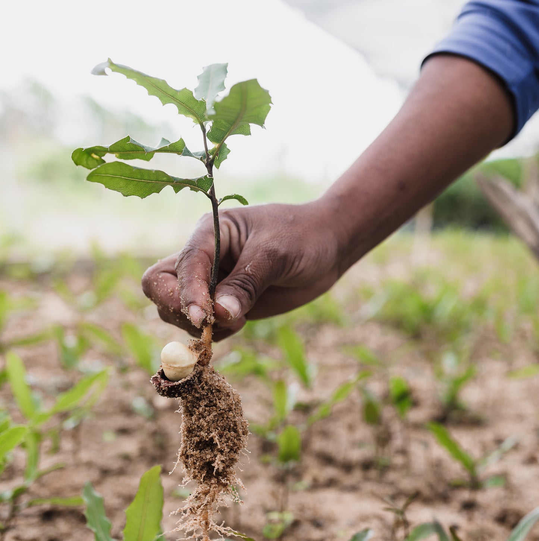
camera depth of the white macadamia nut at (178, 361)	40.7 centimetres
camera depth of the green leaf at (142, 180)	39.7 centimetres
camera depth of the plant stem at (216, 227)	40.8 centimetres
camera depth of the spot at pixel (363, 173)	55.5 centimetres
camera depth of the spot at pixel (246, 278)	46.0 centimetres
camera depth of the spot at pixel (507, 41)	56.2 centimetres
